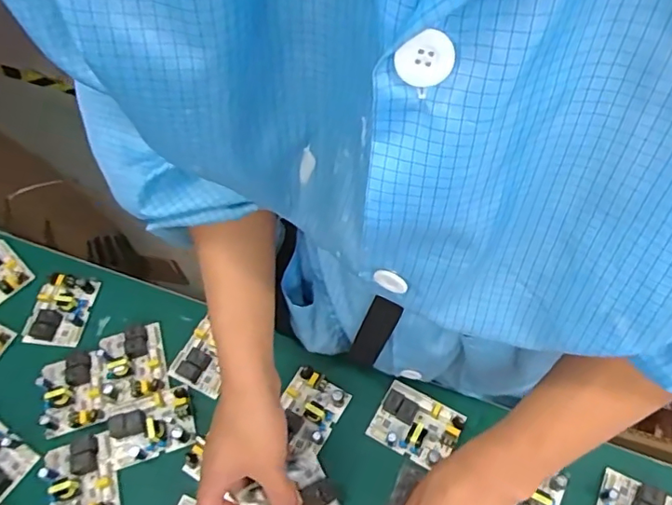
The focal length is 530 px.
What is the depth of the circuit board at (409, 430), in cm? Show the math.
Opposite edges: (378, 408), (454, 448)
Actual size ≈ 8.3 cm
Size in the image = sqrt((454 - 378)^2 + (448 - 408)^2) = 86 px
Depth = focal length * actual size / size in the image = 530 * 8.3 / 86 = 51.2 cm
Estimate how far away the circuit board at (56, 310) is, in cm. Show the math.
Opposite edges: (75, 275), (46, 345)
Actual size ≈ 8.5 cm
Size in the image = sqrt((75 - 46)^2 + (345 - 275)^2) = 76 px
Depth = focal length * actual size / size in the image = 530 * 8.5 / 76 = 59.3 cm
